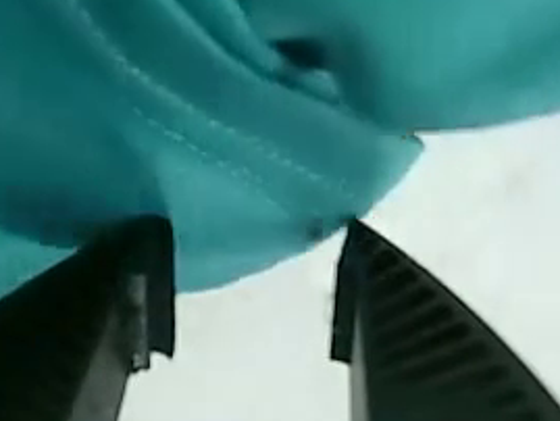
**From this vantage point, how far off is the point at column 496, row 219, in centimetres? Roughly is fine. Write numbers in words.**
fourteen centimetres

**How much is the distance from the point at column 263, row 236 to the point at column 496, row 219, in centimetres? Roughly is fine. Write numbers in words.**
four centimetres

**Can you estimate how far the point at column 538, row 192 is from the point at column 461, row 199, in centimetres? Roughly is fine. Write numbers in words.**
one centimetre

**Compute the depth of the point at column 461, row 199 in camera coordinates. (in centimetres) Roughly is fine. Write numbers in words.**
fourteen centimetres

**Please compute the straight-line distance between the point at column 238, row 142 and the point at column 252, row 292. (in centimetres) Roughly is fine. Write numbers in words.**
three centimetres

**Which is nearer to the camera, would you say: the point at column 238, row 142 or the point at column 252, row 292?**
the point at column 238, row 142

